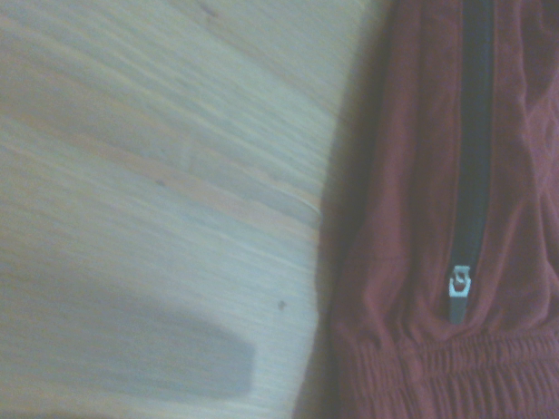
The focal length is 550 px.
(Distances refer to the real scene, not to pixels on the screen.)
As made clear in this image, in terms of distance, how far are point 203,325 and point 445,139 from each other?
101 millimetres

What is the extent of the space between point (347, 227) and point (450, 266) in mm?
37

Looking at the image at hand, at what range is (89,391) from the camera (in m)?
0.138

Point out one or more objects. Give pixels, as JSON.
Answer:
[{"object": "gathered elastic waistband", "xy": [443, 375]}]

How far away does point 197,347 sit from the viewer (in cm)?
15.7

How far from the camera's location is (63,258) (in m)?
0.134

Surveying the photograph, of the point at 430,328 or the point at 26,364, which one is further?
the point at 430,328

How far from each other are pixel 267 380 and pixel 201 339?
29mm

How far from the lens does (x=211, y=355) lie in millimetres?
160

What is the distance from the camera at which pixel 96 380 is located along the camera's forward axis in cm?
13.9

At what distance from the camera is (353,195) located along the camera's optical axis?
7.77 inches

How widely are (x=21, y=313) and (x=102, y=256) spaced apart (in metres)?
0.022

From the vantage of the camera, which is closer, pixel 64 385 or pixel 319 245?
pixel 64 385

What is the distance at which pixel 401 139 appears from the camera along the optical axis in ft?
0.620

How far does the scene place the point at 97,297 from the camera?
13.9 cm

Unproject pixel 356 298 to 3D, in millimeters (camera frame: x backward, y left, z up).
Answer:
(-186, -26, -30)

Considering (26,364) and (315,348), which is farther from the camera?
(315,348)

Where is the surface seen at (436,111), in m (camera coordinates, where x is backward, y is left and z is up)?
(-0.190, -0.054, 0.034)
